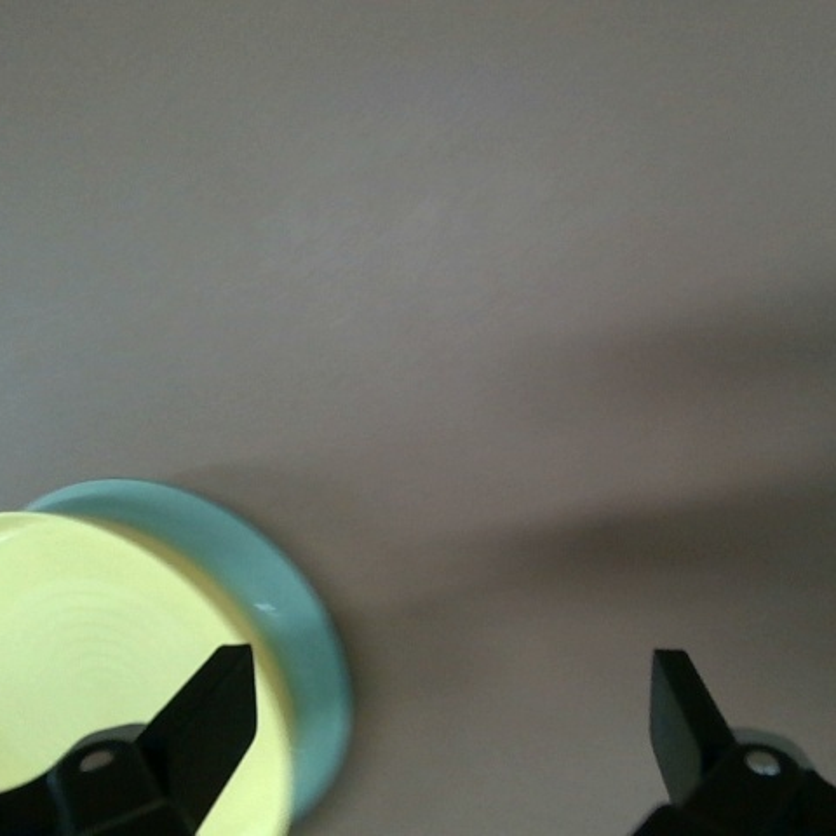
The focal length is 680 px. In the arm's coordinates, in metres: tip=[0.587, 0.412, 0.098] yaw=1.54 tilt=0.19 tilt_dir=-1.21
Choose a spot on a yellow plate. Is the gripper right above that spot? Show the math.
Yellow plate: at (67, 647)
Where the gripper would land: (518, 532)
Error right in the picture ≈ -0.178 m
Error up in the picture ≈ -0.046 m
Picture right, in the arm's axes = (cos(yaw), sin(yaw)) = (cos(1.54), sin(1.54)) = (0.031, 1.000)
Picture up, in the arm's axes = (-sin(yaw), cos(yaw)) = (-1.000, 0.031)
Move = error right × picture right + error up × picture up = -0.178 × (0.031, 1.000) + (-0.046) × (-1.000, 0.031) = (0.040, -0.179) m
Goal = tip + move = (0.587, 0.412) + (0.040, -0.179) = (0.627, 0.233) m
Distance to move = √(0.040² + (-0.179)²) = 0.183 m
Lined up (within 0.02 m)? 0.183 ≥ 0.02, so no
